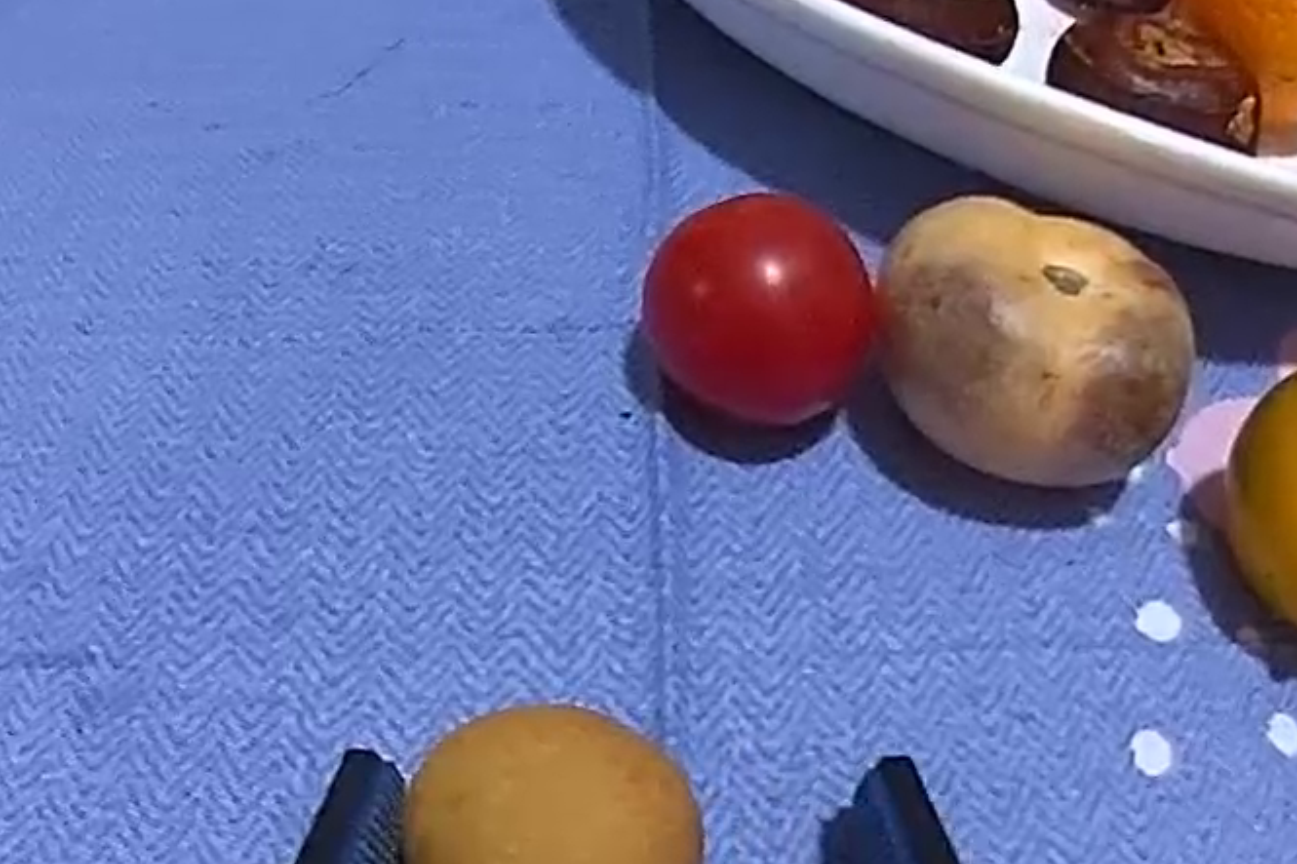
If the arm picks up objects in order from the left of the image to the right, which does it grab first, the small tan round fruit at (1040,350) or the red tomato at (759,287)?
the red tomato
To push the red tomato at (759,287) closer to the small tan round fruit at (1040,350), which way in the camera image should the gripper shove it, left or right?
right
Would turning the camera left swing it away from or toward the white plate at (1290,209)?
away from
